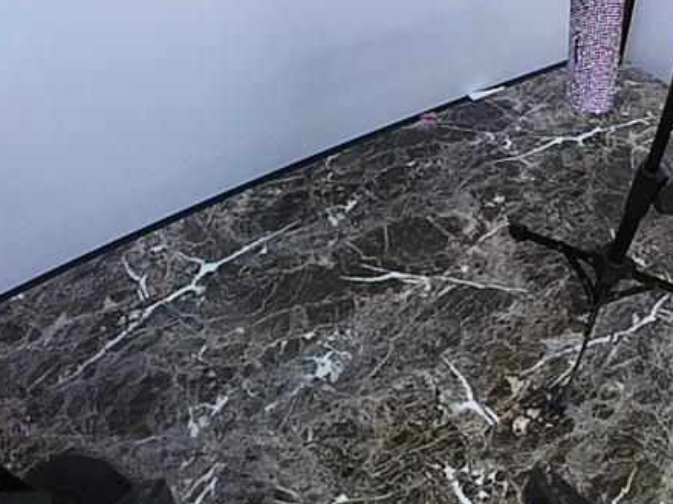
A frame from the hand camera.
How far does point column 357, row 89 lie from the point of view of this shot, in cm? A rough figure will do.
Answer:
It's 61 cm away.
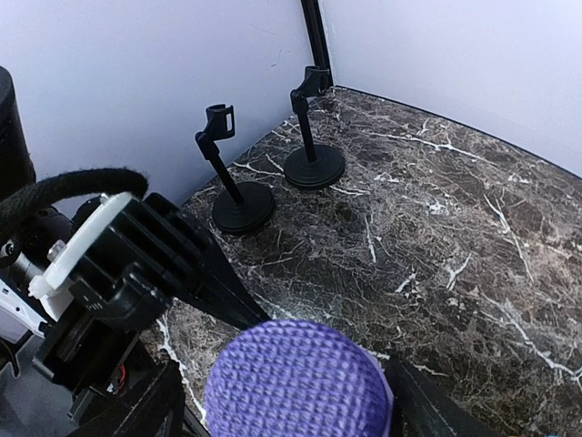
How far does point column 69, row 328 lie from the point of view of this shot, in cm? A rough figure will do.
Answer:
It's 11 cm away.
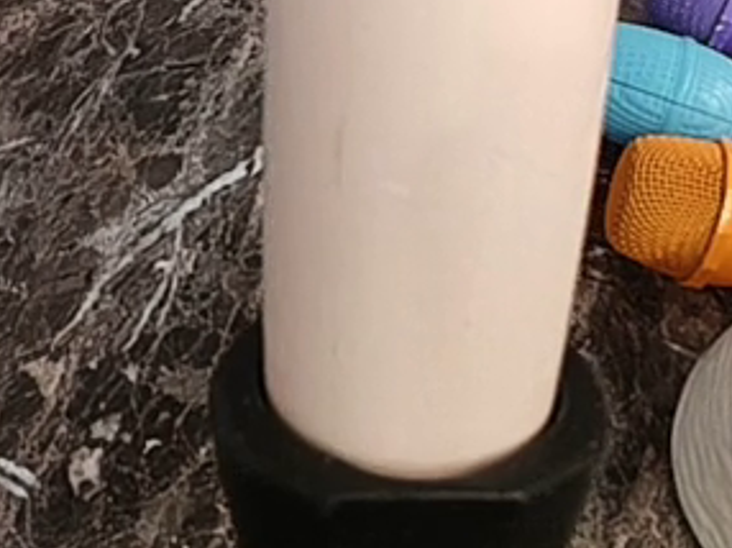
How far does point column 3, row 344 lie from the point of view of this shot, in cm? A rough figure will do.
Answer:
It's 28 cm away.
